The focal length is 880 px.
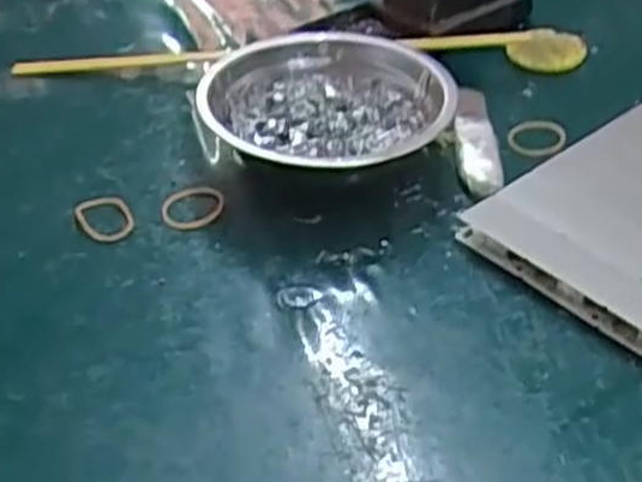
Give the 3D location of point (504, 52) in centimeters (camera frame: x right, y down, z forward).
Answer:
(10.6, -10.8, 51.0)

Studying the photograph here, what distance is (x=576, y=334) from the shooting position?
0.361 m

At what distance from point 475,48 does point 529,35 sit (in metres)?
0.037

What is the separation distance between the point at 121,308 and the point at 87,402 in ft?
0.169

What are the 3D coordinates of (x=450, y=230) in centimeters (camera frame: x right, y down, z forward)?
(5.9, -0.5, 40.5)

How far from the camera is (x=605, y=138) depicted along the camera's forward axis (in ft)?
1.420

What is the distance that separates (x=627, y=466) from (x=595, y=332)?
66 millimetres

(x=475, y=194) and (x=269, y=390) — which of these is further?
(x=475, y=194)

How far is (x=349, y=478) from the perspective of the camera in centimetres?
31.0

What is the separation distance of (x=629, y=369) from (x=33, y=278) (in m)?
0.259

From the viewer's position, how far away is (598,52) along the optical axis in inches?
20.63

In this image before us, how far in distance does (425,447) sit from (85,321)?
155 mm

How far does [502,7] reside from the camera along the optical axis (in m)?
0.539

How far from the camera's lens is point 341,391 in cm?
33.9

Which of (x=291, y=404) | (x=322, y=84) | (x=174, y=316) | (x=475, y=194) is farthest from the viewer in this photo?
(x=322, y=84)

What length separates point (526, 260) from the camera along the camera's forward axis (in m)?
0.379

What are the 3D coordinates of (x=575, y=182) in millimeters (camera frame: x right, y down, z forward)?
(117, -27, 408)

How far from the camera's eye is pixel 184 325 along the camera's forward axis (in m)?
0.371

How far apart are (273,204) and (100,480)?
0.156m

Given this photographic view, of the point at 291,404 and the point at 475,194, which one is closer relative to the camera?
the point at 291,404

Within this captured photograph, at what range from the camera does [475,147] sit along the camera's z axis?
44.2cm

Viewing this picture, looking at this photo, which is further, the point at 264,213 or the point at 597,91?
the point at 597,91

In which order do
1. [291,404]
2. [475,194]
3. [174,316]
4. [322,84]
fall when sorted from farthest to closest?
1. [322,84]
2. [475,194]
3. [174,316]
4. [291,404]
